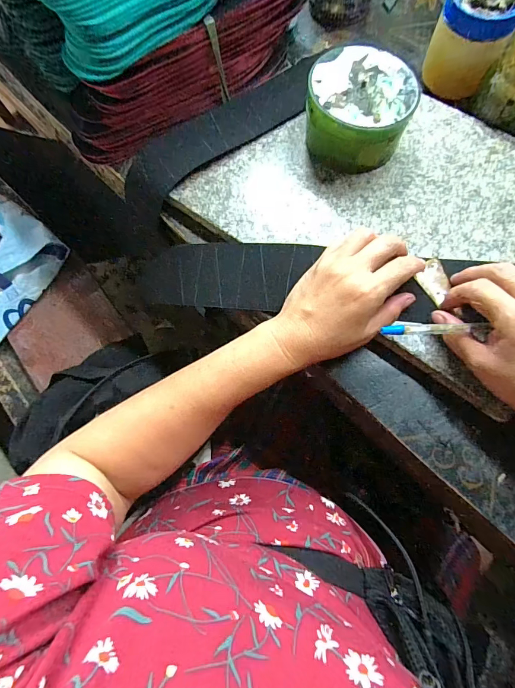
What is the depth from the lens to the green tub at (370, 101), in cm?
36.0
